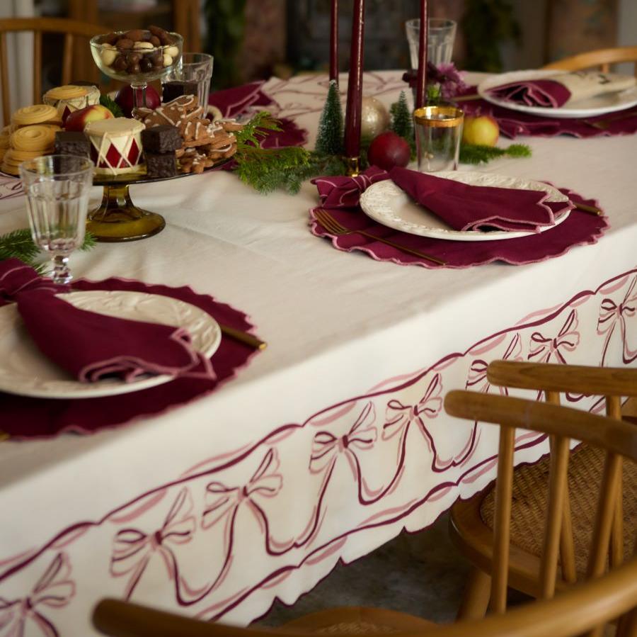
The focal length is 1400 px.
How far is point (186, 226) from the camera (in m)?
1.848
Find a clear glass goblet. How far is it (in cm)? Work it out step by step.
Location: (58, 205)
Edges: (55, 155), (61, 283)
Span in pixels = sqrt((61 - 55)**2 + (283 - 155)**2) = 128 px
True span ~ 14.4 cm
Distance from the camera = focal length * true span / span in pixels = 1400 * 14.4 / 128 = 157.5 cm
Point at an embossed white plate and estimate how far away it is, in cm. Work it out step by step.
Location: (432, 224)
Edges: (363, 210), (567, 200)
Span in pixels = sqrt((567 - 363)**2 + (210 - 200)**2) = 204 px
True span ~ 26.8 cm
Distance from the camera = focal length * true span / span in pixels = 1400 * 26.8 / 204 = 183.9 cm
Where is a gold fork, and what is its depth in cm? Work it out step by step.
Location: (343, 229)
Edges: (316, 217), (445, 263)
Span in pixels = sqrt((445 - 316)**2 + (263 - 217)**2) = 137 px
True span ~ 17.8 cm
Distance from the camera = focal length * true span / span in pixels = 1400 * 17.8 / 137 = 181.9 cm
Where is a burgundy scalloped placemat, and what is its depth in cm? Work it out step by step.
Location: (450, 249)
Edges: (310, 223), (594, 242)
Span in pixels = sqrt((594 - 310)**2 + (242 - 223)**2) = 285 px
True span ~ 35.9 cm
Distance from the camera = focal length * true span / span in pixels = 1400 * 35.9 / 285 = 176.4 cm
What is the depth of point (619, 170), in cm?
206.7
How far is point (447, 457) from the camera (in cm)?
164.6
